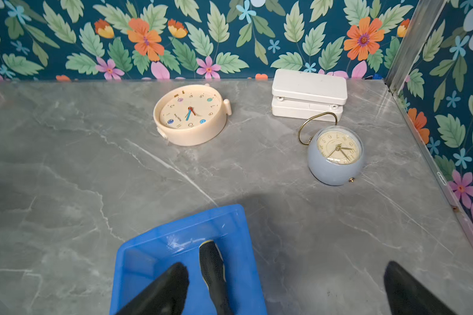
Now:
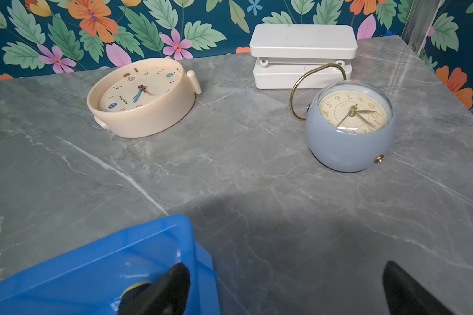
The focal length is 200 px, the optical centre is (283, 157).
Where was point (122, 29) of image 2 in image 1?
[167, 52]
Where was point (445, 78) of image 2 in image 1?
[414, 117]
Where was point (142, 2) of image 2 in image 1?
[187, 35]
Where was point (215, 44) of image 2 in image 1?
[239, 70]
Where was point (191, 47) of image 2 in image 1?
[219, 70]
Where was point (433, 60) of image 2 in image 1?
[407, 101]
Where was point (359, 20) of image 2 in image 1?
[354, 64]
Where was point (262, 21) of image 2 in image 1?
[279, 58]
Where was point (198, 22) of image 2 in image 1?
[228, 53]
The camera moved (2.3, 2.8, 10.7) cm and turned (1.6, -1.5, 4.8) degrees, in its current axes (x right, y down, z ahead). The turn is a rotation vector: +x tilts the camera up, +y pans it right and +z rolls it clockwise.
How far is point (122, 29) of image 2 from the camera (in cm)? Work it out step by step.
Same point in image 1: (167, 52)
Lens distortion: small, but non-square pixels can throw off triangulation
Depth by eye ≈ 36.6 cm
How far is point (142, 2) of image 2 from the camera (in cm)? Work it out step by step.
Same point in image 1: (187, 35)
Lens distortion: small, but non-square pixels can throw off triangulation
Depth by eye ≈ 33.8 cm
